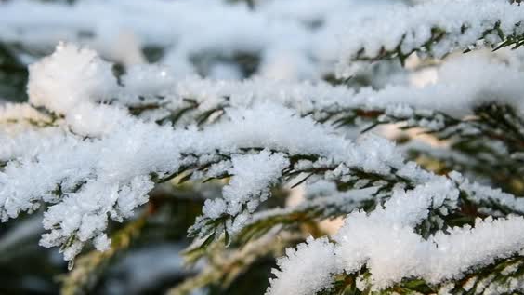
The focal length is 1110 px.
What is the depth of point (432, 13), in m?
0.481
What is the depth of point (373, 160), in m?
0.468
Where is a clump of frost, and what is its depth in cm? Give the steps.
Location: (70, 79)
Edge pixels: (27, 86), (111, 72)
Size in the image = sqrt((111 - 27)^2 + (86 - 72)^2) = 85 px
Physical size ≈ 4.0 cm
Depth = focal length * physical size / size in the image = 1110 * 4.0 / 85 = 52.2 cm
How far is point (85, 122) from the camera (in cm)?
48.2
